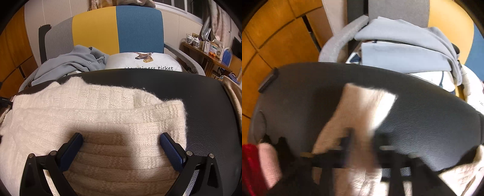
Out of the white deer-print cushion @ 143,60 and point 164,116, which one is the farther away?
white deer-print cushion @ 143,60
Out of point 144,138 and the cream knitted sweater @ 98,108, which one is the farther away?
cream knitted sweater @ 98,108
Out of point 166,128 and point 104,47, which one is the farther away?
point 104,47
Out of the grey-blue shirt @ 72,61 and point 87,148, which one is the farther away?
grey-blue shirt @ 72,61
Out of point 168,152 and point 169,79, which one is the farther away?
point 169,79
